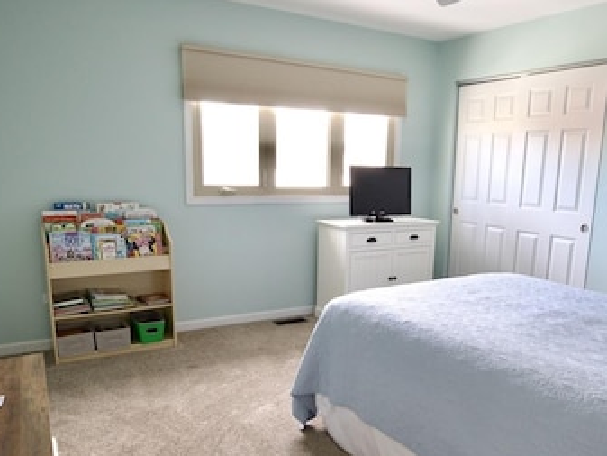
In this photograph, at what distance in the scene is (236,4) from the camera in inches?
154

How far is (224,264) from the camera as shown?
407cm

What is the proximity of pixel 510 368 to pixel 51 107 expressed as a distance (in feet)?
10.2

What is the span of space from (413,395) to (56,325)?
265 cm

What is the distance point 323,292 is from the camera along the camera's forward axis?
14.2 ft

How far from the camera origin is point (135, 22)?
3637mm

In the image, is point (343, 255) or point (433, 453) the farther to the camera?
point (343, 255)

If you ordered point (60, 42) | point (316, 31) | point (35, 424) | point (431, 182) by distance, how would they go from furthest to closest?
point (431, 182)
point (316, 31)
point (60, 42)
point (35, 424)

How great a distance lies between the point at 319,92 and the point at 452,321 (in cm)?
267

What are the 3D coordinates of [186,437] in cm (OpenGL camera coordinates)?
(-55, -99, -245)

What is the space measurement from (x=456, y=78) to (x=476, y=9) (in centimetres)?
87

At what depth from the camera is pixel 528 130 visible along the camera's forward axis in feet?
13.2

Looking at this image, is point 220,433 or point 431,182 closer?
point 220,433

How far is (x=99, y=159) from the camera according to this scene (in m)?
3.61

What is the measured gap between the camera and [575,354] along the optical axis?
165cm

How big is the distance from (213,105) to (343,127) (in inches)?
42.8

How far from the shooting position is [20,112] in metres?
3.40

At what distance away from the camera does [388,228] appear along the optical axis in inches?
165

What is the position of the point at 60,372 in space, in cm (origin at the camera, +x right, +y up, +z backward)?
(-145, -88, -323)

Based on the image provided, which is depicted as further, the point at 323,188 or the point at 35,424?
the point at 323,188

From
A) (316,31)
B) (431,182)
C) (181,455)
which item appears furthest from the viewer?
(431,182)

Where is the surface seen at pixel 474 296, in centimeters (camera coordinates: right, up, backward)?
(81, -32, -239)

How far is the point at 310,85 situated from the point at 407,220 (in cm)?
132
